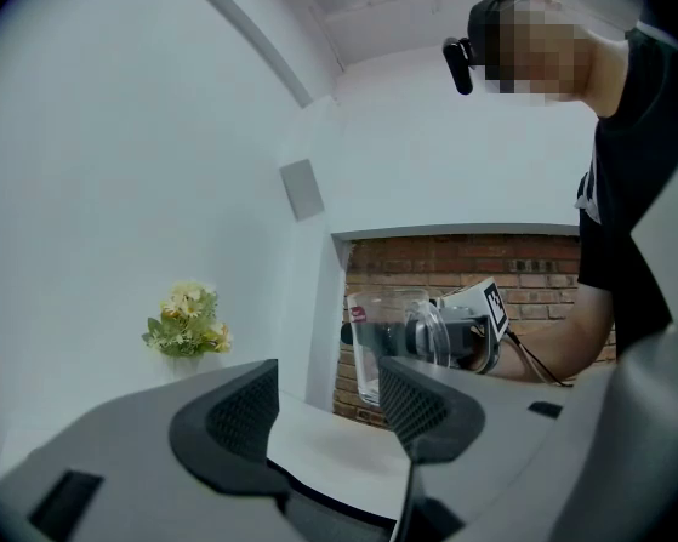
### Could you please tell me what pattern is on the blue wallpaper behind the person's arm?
It's a brick wall, not blue wallpaper.

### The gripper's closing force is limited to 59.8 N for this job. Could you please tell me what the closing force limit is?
59.8 N

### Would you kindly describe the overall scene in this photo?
A gripper's dark, textured jaws are open in the foreground, above a white surface. A person in dark clothing stands on the right, with a clear container held by another gripper device near their hand. A bunch of yellow and white flowers sits on the left, and the room has pale walls.

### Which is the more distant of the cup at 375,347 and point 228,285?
My answer is point 228,285.

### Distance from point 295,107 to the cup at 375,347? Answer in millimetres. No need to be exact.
Best guess: 1107 millimeters.

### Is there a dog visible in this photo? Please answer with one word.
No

